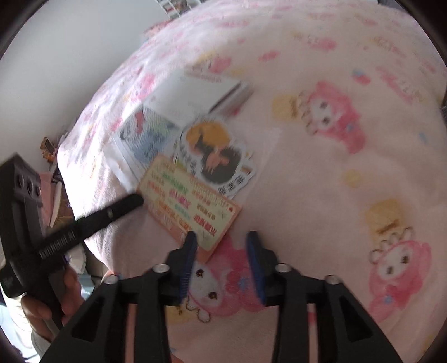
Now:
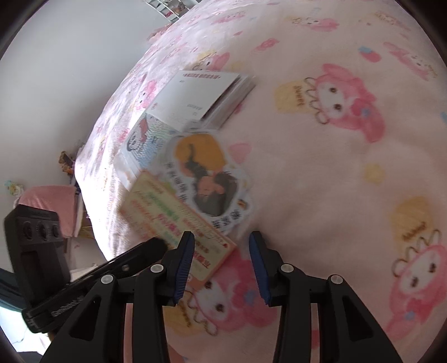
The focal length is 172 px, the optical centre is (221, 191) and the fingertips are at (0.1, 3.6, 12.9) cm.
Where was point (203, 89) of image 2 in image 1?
[203, 90]
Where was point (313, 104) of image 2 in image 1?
[305, 116]
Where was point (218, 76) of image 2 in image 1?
[218, 80]
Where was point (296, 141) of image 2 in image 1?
[288, 146]
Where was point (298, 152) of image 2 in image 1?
[289, 155]
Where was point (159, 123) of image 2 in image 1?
[156, 117]
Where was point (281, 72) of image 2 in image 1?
[279, 84]
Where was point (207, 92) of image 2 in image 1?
[207, 94]
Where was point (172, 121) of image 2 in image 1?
[171, 116]
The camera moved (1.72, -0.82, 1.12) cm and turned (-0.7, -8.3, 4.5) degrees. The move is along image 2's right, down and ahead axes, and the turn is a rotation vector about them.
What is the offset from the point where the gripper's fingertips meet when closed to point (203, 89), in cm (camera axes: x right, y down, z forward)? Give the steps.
Match in image 1: (203, 90)
Lens distortion: significant, but it mostly cancels in the depth
Corrected for the turn = (203, 90) rotated by (0.7, 8.3, -4.5) degrees = (220, 89)
Shift in x = 220 − 203 = 17 px
Pixels from centre = 220 − 221 = -1 px
Depth = (focal length × move right − pixels from centre × move ahead) ÷ shift = (172 × 1.72 − (-1) × 1.12) ÷ 17 = (295.84 − (-1.12)) ÷ 17 = 296.96 ÷ 17 = 17.5 cm
Right of the camera ≈ -2.0 cm
Down from the camera ≈ -11.8 cm
From the fingertips = (right, down, depth) − fingertips = (-2.0, -11.8, 17.5) − (0.1, 3.6, 12.9) = (-2.1, -15.4, 4.6) cm
Between the fingers? no
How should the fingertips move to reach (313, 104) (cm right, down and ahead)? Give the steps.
Match in image 1: (305, 116)
Lens distortion: too large to triangulate
Depth by eye ≈ 11.4 cm
Right of the camera ≈ 7.6 cm
Down from the camera ≈ -7.1 cm
From the fingertips = (right, down, depth) − fingertips = (7.6, -7.1, 11.4) − (0.1, 3.6, 12.9) = (7.5, -10.7, -1.5) cm
Between the fingers? no
